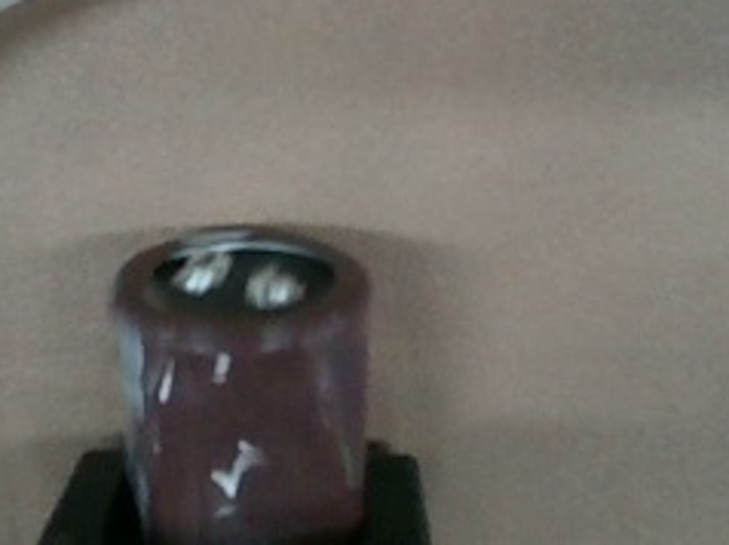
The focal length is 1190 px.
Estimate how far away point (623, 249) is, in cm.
15.2
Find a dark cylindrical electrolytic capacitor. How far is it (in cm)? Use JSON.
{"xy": [243, 356], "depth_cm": 12.7}
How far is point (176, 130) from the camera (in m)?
0.152
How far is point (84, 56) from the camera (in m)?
0.150
